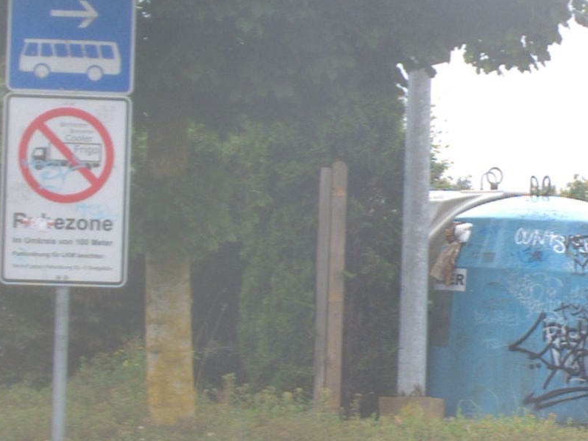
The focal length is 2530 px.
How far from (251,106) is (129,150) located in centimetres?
162

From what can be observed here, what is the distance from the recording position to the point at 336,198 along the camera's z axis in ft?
54.6

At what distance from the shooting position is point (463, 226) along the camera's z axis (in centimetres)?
1783

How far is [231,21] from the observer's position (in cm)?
1197

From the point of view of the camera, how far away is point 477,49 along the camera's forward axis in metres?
13.6

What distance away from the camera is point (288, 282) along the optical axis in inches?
663

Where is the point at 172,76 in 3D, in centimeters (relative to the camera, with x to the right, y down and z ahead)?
(-58, -68, 1216)

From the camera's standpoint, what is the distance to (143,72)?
11996 mm

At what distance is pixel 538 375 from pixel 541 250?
0.81 meters

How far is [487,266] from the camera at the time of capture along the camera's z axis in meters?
16.6

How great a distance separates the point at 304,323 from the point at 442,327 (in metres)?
0.90

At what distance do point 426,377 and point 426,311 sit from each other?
43 cm

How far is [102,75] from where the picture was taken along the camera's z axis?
1202cm

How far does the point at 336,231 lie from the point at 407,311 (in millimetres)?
807

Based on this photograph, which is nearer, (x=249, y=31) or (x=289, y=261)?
(x=249, y=31)

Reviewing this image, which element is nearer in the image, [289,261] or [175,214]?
[175,214]

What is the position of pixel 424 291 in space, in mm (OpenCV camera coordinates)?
(856, 465, 16687)

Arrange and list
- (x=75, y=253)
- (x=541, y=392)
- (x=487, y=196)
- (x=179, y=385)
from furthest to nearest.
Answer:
1. (x=487, y=196)
2. (x=541, y=392)
3. (x=179, y=385)
4. (x=75, y=253)

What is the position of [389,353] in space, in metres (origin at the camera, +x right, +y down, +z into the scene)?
(0.64, 0.88, 16.92)

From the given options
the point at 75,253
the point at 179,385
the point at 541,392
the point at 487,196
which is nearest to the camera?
the point at 75,253

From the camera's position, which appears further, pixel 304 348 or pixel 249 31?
pixel 304 348

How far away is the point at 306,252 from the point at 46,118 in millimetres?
4925

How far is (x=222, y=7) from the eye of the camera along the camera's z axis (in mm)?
11893
